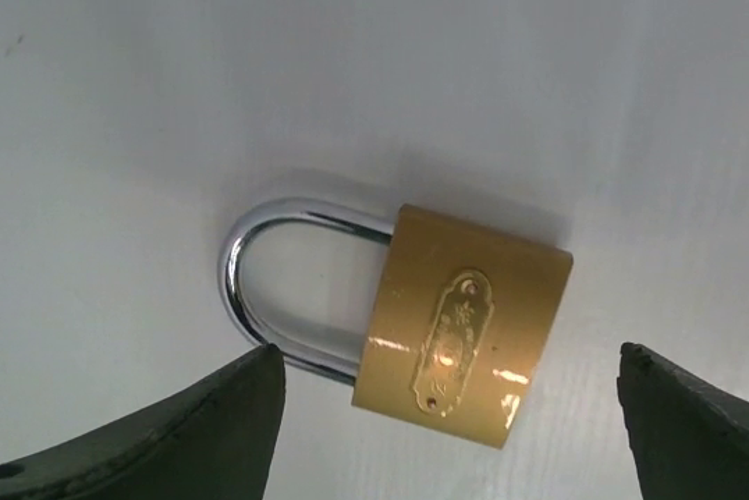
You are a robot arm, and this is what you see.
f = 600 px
(1) distance left right from fingers to the padlock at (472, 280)?
Solution: 0.6 cm right.
(2) From where this photo was taken, how far away is the padlock?
Solution: Approximately 16.4 cm.
